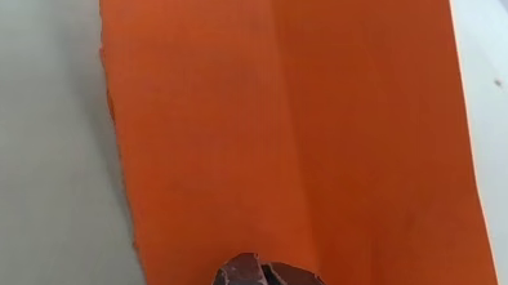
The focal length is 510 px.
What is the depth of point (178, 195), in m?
0.11
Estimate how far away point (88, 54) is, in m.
0.11
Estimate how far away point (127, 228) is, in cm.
9.6
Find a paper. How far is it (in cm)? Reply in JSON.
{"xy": [285, 81], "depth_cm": 12.5}
